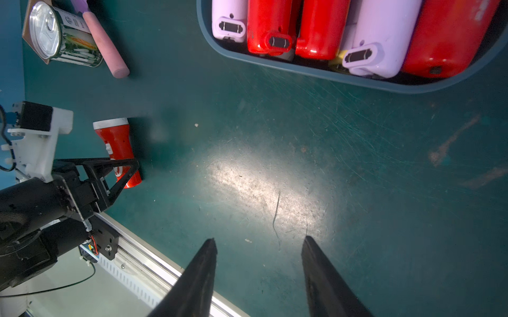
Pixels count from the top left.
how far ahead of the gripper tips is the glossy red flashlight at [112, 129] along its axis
Approximately 0.21 metres.
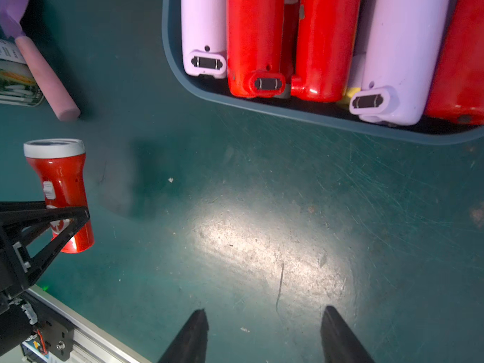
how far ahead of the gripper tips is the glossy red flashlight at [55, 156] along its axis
Approximately 0.16 metres.
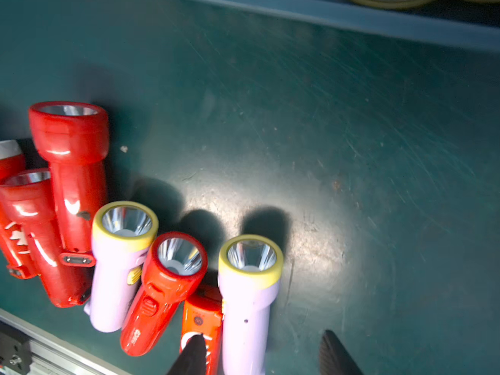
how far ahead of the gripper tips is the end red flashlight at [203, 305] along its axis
Approximately 0.09 metres.
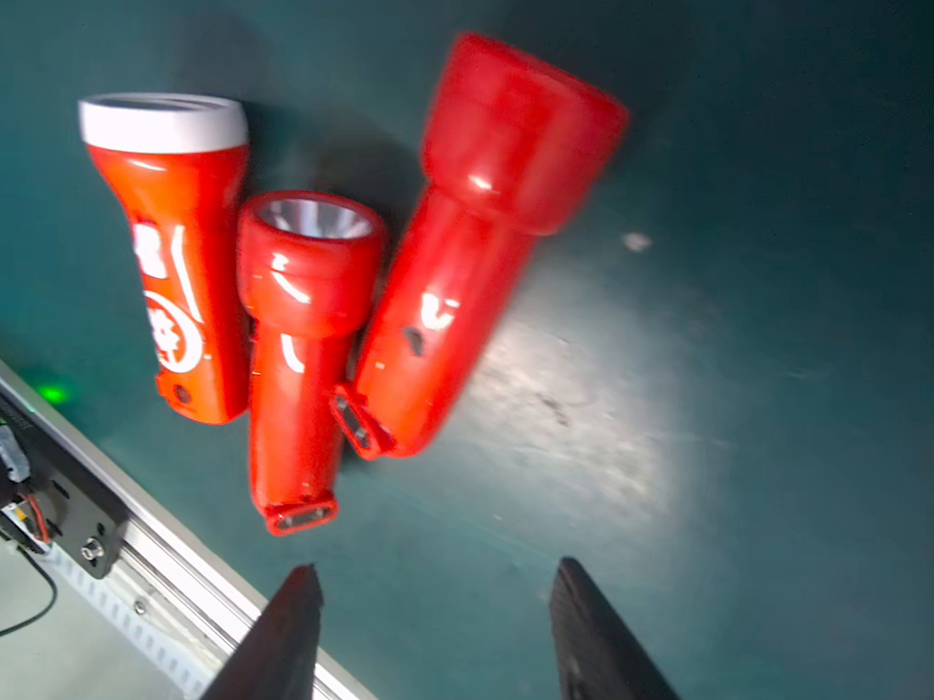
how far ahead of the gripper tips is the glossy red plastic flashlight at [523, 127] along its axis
Approximately 0.05 metres.
